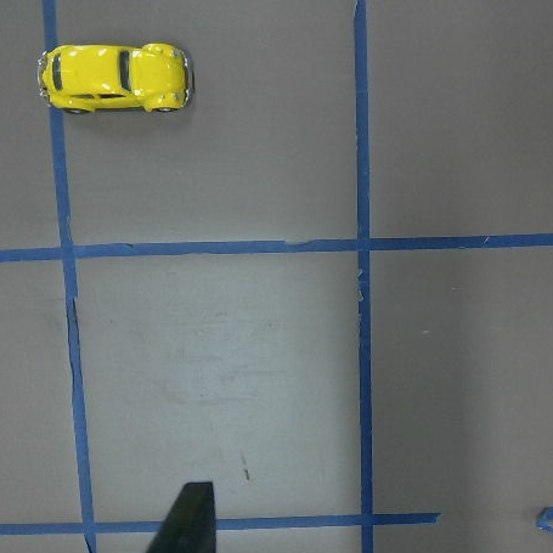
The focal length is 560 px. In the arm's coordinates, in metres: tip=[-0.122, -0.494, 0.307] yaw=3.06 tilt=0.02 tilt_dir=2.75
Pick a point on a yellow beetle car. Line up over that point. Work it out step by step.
Yellow beetle car: pixel (83, 78)
Where the gripper would land: (347, 320)
Offset right in the image ≈ -0.194 m
Offset up in the image ≈ 0.189 m
Image right, in the arm's axes = (cos(yaw), sin(yaw)) = (cos(3.06), sin(3.06)) = (-0.997, 0.082)
Image up, in the arm's axes = (-sin(yaw), cos(yaw)) = (-0.082, -0.997)
Move = offset right * image right + offset up * image up = -0.194 * (-0.997, 0.082) + 0.189 * (-0.082, -0.997) = (0.178, -0.204) m
New position = tip + move = (-0.122, -0.494) + (0.178, -0.204) = (0.056, -0.698) m
Distance to move = sqrt(0.178^2 + (-0.204)^2) = 0.271 m
Already lined up (within 0.02 m)? 0.271 >= 0.02, so no
